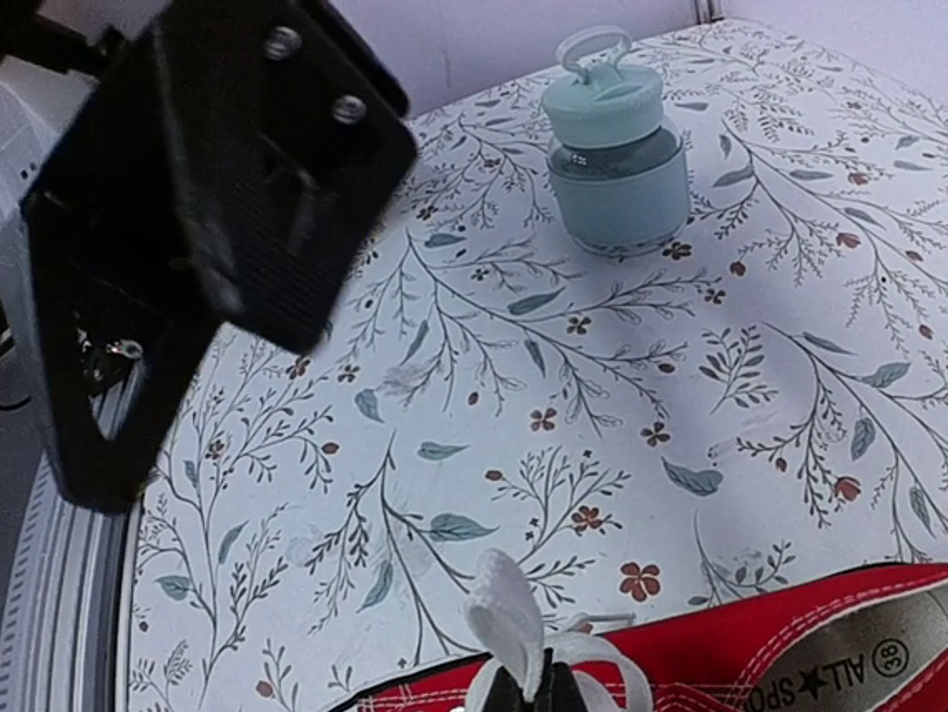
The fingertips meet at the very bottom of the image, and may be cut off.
Gripper-view vertical move to the red shoe located at (789,689):
Down.
finger alignment to the pale teal jar located at (616,157):
Right 0.046 m and up 0.082 m.
the red shoe located at (789,689) left or right of hand:
Right.
end effector to the red shoe located at (789,689) axial:
0.035 m.
the pale teal jar located at (616,157) axial distance ahead of gripper:
0.241 m.
